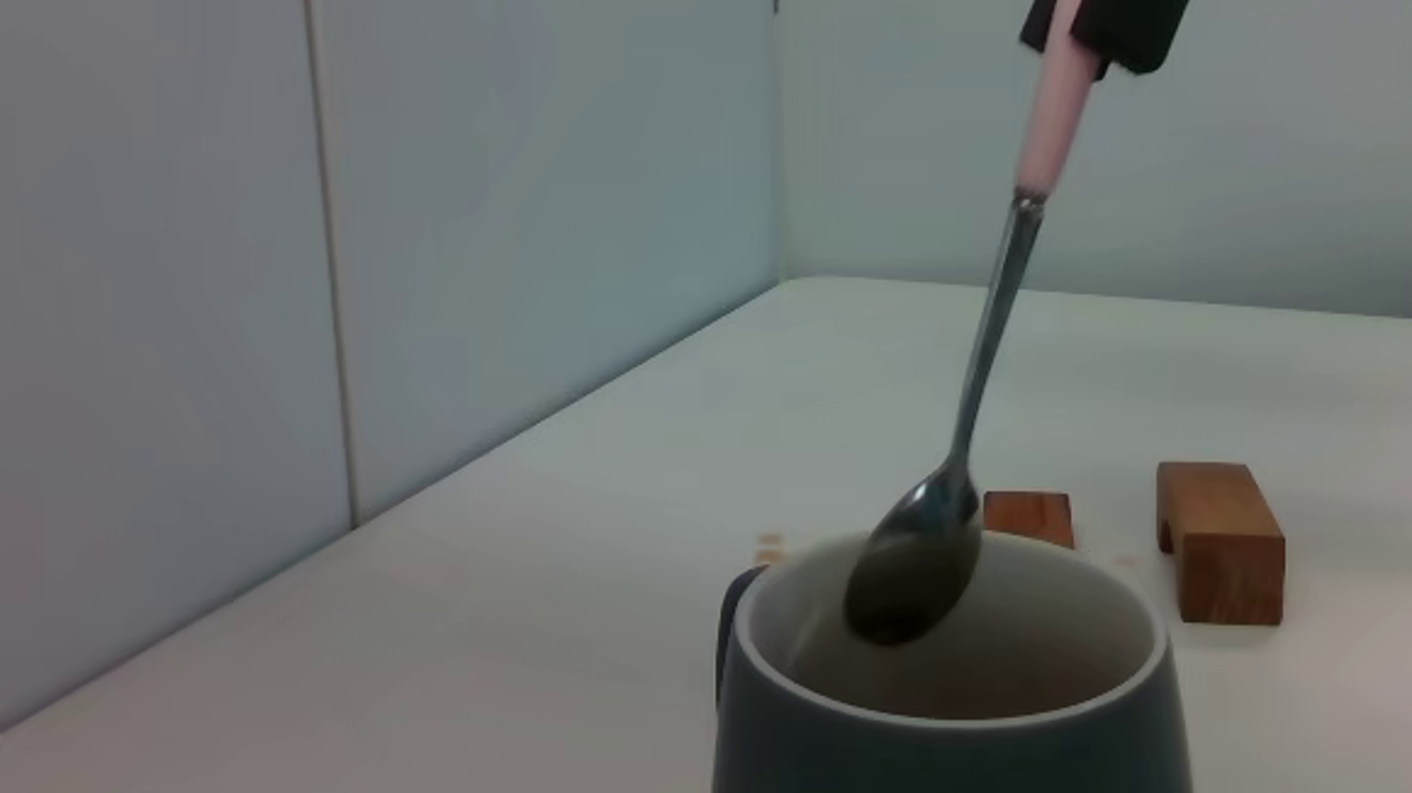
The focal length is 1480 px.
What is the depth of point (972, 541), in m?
0.304
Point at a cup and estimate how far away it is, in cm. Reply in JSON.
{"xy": [950, 728], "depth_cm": 23.7}
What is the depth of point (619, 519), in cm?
56.0
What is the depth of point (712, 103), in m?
0.823
